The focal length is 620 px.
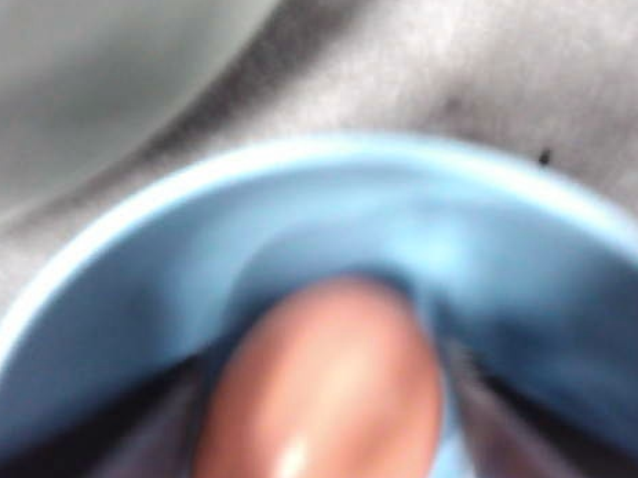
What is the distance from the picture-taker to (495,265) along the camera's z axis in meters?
0.12

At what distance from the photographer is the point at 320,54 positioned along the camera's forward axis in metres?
0.15

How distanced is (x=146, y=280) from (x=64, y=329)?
1.6cm

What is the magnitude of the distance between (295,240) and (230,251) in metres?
0.01

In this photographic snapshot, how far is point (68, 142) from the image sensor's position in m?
0.11

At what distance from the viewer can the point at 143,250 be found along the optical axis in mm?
102

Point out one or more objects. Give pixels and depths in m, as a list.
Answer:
- egg (321, 422): 0.109 m

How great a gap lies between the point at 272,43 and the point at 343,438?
92 mm

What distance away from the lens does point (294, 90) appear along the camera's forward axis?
147 millimetres

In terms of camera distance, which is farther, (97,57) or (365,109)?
(365,109)

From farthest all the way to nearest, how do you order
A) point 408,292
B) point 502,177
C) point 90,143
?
1. point 408,292
2. point 90,143
3. point 502,177

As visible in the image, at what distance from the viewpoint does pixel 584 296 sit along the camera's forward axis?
0.349 ft

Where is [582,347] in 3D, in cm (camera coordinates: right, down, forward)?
(4.9, 2.0, 11.5)

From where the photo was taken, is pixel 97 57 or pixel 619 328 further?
pixel 97 57

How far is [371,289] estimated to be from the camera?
125 millimetres

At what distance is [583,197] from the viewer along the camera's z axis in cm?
14.4

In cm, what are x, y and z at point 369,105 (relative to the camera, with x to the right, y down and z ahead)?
(1.2, -3.2, 14.7)

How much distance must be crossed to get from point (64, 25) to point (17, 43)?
13mm
